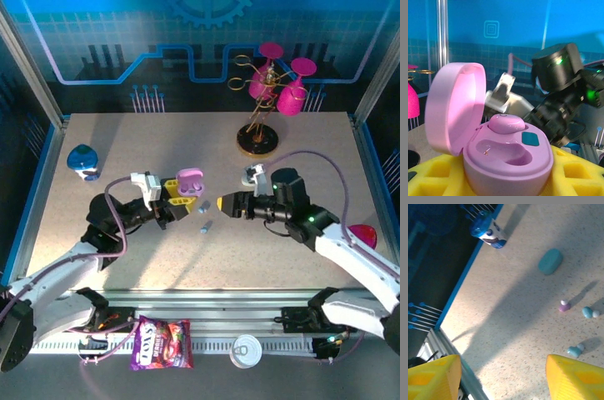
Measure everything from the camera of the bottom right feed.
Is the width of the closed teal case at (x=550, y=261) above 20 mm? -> Yep.
